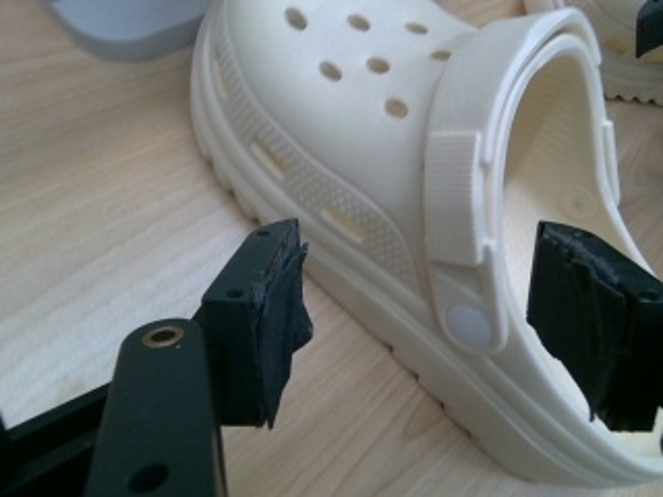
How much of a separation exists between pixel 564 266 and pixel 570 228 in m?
0.01

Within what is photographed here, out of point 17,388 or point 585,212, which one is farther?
point 585,212

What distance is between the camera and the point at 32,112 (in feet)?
0.61

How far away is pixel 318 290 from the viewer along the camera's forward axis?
18.7 centimetres

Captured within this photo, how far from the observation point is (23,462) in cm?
6.4

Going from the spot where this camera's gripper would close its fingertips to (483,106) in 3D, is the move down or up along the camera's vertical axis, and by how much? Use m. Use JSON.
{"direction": "up", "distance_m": 0.041}

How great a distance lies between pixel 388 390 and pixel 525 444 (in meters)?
0.05

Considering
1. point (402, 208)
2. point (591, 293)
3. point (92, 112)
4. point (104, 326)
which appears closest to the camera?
point (591, 293)

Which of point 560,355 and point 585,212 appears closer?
point 560,355

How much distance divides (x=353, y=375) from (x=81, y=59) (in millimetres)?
176

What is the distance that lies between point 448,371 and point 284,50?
0.416 feet

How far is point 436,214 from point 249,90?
82 millimetres

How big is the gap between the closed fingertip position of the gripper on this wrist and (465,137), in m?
0.04

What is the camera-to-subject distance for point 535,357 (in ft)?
0.44

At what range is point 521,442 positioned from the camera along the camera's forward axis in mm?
153

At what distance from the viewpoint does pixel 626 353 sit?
0.07 meters

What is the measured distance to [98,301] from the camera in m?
0.17

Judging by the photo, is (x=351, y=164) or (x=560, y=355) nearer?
(x=560, y=355)

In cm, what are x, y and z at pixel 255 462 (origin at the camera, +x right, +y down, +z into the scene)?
(-2.6, 7.4, 15.7)

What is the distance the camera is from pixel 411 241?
5.58 inches

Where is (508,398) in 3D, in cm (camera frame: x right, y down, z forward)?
(6.0, 5.1, 14.6)

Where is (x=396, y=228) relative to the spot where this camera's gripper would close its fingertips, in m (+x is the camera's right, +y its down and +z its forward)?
(0.001, -0.008, 0.033)

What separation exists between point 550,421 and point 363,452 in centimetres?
6.8

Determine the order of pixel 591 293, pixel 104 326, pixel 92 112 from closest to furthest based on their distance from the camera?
pixel 591 293
pixel 104 326
pixel 92 112

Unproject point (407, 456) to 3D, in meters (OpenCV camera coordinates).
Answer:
(0.029, 0.080, 0.169)

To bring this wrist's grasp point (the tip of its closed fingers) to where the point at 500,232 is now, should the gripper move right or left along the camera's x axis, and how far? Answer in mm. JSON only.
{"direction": "right", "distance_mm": 28}

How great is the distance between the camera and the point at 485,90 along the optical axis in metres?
0.12
